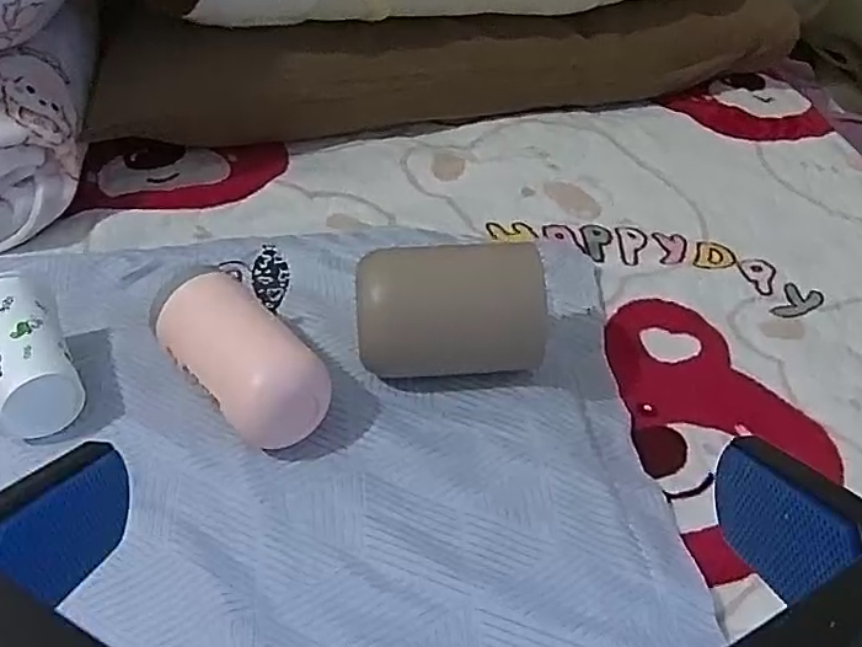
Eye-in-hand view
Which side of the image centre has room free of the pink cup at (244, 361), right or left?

right

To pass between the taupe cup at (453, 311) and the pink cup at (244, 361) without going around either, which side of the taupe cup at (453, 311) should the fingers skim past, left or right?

left

